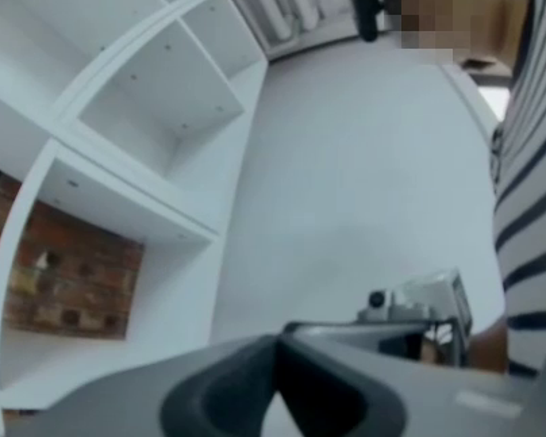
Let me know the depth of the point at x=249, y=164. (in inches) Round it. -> That's 36 in.
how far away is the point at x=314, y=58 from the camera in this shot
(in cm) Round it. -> Somewhere near 117 cm.
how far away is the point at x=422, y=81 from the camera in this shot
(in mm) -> About 768 mm from the camera.
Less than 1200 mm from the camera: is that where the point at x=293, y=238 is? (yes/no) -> yes
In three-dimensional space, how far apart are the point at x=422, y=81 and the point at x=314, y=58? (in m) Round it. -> roughly 0.71 m
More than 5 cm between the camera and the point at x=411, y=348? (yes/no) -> yes
